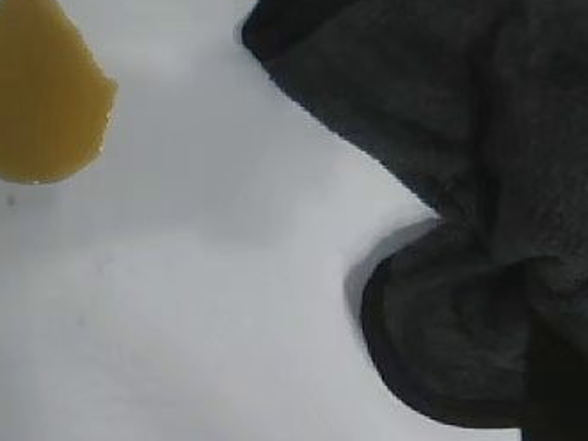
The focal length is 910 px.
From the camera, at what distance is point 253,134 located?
0.254m

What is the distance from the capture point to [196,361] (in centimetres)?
26.1

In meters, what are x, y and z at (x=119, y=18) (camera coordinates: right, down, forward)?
(-0.050, -0.058, 0.255)

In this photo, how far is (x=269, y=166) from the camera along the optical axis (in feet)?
0.834

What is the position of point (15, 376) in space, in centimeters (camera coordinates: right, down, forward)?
(-8.2, 4.6, 26.7)

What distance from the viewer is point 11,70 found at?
0.851 ft

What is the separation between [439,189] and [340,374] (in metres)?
0.057

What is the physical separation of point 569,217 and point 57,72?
14.3 centimetres

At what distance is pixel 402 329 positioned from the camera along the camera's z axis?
0.251m

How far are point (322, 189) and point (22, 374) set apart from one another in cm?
10.4

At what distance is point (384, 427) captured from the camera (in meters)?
0.257

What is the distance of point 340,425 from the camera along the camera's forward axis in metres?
0.258

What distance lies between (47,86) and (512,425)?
0.158m

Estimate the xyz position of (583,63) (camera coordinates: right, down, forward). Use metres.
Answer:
(0.071, -0.039, 0.235)

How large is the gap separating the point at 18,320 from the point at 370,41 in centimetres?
13.0

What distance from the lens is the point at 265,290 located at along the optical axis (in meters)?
0.257

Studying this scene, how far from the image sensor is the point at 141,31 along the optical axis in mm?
255

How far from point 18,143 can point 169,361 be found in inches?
3.05
